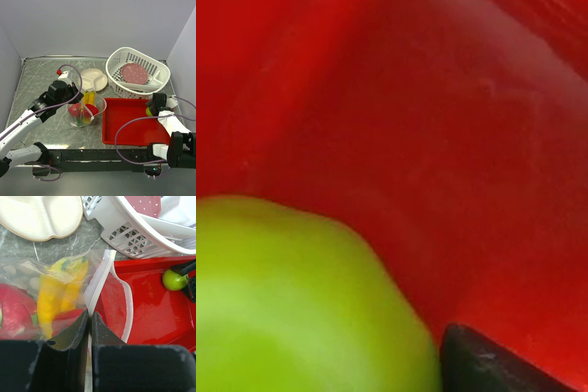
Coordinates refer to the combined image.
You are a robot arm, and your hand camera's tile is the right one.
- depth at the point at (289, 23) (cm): 17
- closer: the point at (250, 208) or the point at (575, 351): point at (250, 208)
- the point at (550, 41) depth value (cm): 16
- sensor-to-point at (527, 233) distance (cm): 17
